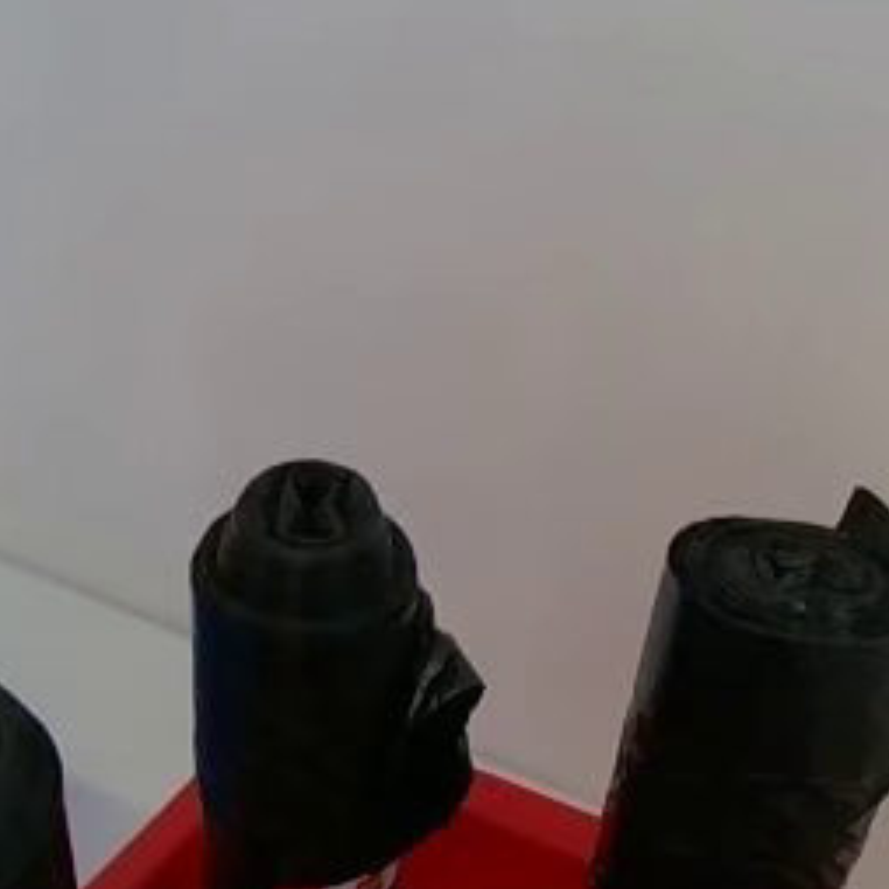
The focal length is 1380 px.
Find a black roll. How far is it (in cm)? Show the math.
Pixel: (792, 666)
Edges: (625, 741), (881, 802)
Apparent span = √((881 - 625)² + (802 - 741)²) = 263 px
Actual span ≈ 4.3 cm
Depth = focal length × actual span / apparent span = 1380 × 4.3 / 263 = 22.6 cm
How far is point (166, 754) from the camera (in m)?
0.424
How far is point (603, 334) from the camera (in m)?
0.340
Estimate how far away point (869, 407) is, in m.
0.318
